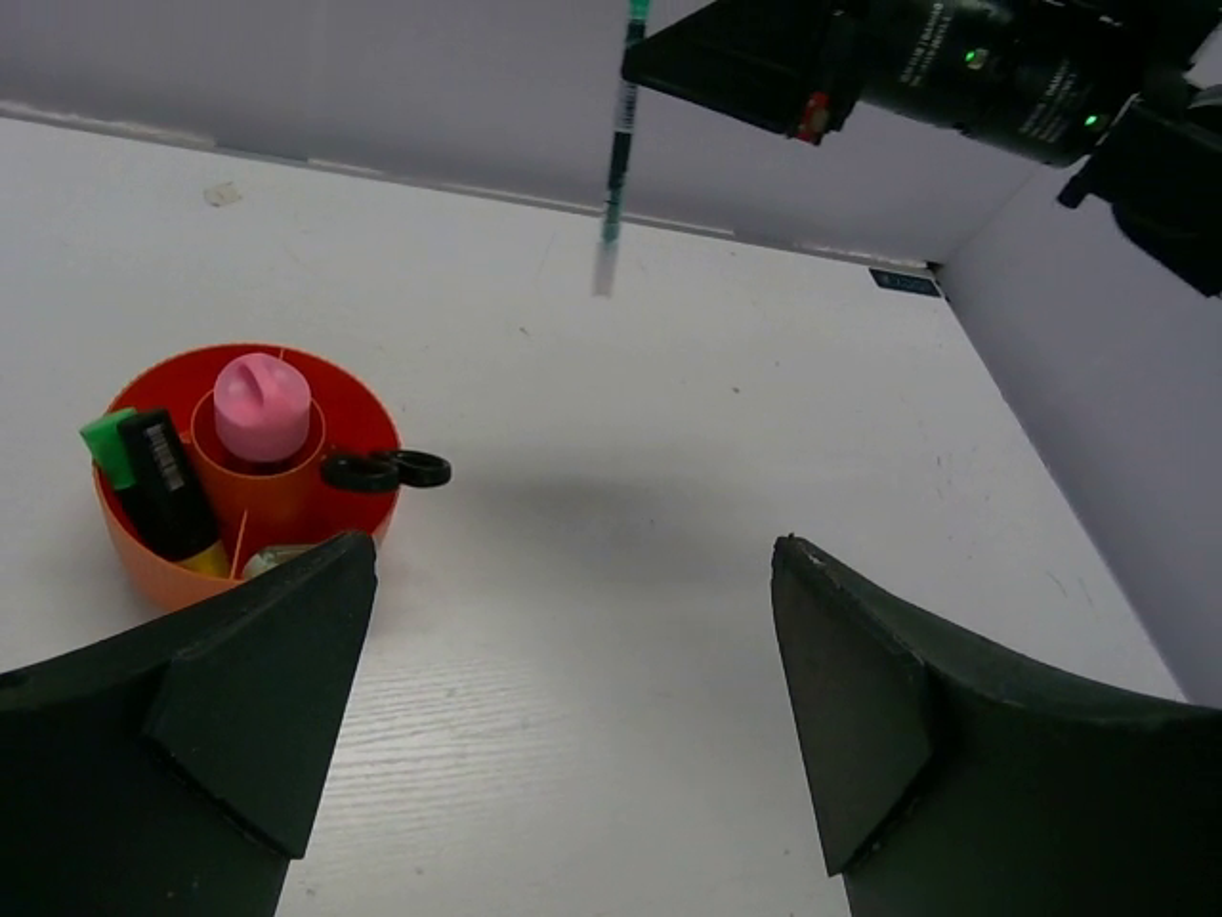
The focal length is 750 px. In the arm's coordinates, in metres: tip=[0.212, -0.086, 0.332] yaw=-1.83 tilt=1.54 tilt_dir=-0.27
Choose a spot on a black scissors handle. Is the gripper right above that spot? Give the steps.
Black scissors handle: pixel (388, 469)
Spot straight below the gripper: (349, 843)
Error right in the picture ≈ -0.027 m, ignoring height (the point only appears right of the landing spot because of the viewpoint)
Error up in the picture ≈ 0.146 m
Picture right, in the arm's axes = (cos(yaw), sin(yaw)) = (cos(-1.83), sin(-1.83)) = (-0.256, -0.967)
Picture up, in the arm's axes = (-sin(yaw), cos(yaw)) = (0.967, -0.256)
Move = error right × picture right + error up × picture up = -0.027 × (-0.256, -0.967) + 0.146 × (0.967, -0.256) = (0.148, -0.011) m
Goal = tip + move = (0.212, -0.086) + (0.148, -0.011) = (0.360, -0.097) m
Length of the move = √(0.148² + (-0.011)²) = 0.148 m
Lined up (within 0.02 m)? 0.148 ≥ 0.02, so no
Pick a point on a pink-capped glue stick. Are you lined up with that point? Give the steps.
Pink-capped glue stick: pixel (260, 396)
Spot straight below the gripper: (349, 843)
Error right in the picture ≈ -0.091 m
Error up in the picture ≈ 0.155 m
Picture right, in the arm's axes = (cos(yaw), sin(yaw)) = (cos(-1.83), sin(-1.83)) = (-0.256, -0.967)
Picture up, in the arm's axes = (-sin(yaw), cos(yaw)) = (0.967, -0.256)
Move = error right × picture right + error up × picture up = -0.091 × (-0.256, -0.967) + 0.155 × (0.967, -0.256) = (0.173, 0.048) m
Goal = tip + move = (0.212, -0.086) + (0.173, 0.048) = (0.385, -0.038) m
Length of the move = √(0.173² + 0.048²) = 0.180 m
Lined up (within 0.02 m)? 0.180 ≥ 0.02, so no
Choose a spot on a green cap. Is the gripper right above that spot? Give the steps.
Green cap: pixel (100, 434)
Spot straight below the gripper: (349, 843)
Error right in the picture ≈ -0.157 m
Error up in the picture ≈ 0.141 m
Picture right, in the arm's axes = (cos(yaw), sin(yaw)) = (cos(-1.83), sin(-1.83)) = (-0.256, -0.967)
Picture up, in the arm's axes = (-sin(yaw), cos(yaw)) = (0.967, -0.256)
Move = error right × picture right + error up × picture up = -0.157 × (-0.256, -0.967) + 0.141 × (0.967, -0.256) = (0.177, 0.116) m
Goal = tip + move = (0.212, -0.086) + (0.177, 0.116) = (0.389, 0.030) m
Length of the move = √(0.177² + 0.116²) = 0.212 m
Lined up (within 0.02 m)? 0.212 ≥ 0.02, so no
